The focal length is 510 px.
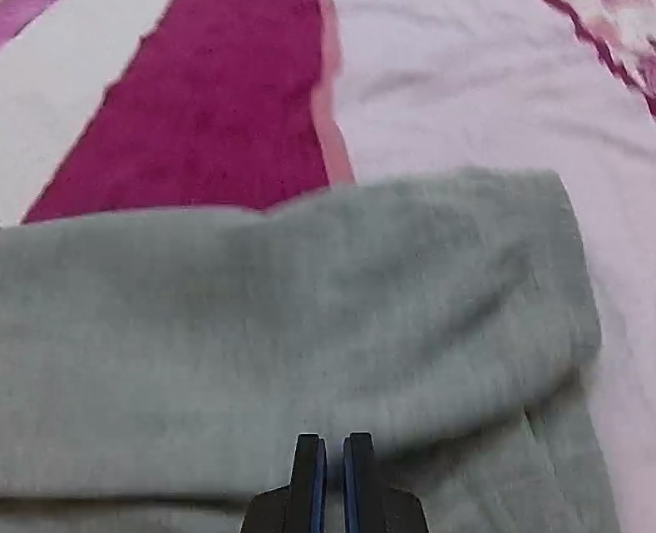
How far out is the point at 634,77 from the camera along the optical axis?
0.291 metres

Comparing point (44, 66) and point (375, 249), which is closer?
point (375, 249)

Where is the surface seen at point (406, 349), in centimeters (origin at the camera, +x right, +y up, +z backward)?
(2.4, -2.5, -15.1)

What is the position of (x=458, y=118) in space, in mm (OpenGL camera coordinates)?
(72, 83, -270)

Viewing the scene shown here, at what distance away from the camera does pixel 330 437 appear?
5.50 inches

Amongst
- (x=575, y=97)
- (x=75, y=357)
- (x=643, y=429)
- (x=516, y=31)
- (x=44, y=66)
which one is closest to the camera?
(x=643, y=429)

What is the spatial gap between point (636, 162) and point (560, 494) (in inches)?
7.31

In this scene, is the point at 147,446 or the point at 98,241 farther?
the point at 98,241

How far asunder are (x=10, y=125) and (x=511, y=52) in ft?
1.347

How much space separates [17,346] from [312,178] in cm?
15.4

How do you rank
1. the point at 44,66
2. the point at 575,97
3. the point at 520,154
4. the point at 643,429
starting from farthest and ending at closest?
the point at 44,66 > the point at 575,97 > the point at 520,154 > the point at 643,429

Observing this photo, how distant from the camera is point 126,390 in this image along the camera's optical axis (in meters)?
0.162

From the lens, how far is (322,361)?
0.518 ft

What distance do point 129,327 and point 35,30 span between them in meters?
0.692

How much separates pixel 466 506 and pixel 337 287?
0.264 feet

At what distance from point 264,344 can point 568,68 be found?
0.280 metres

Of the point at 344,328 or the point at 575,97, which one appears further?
the point at 575,97

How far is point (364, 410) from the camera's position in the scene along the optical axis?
0.470 ft

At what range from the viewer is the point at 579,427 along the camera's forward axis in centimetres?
14.0

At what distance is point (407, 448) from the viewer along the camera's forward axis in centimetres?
13.6

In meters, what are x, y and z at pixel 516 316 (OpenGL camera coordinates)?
(0.058, -0.015, -0.149)

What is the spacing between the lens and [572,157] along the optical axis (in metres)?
0.235

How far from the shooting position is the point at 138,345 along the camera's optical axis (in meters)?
0.172
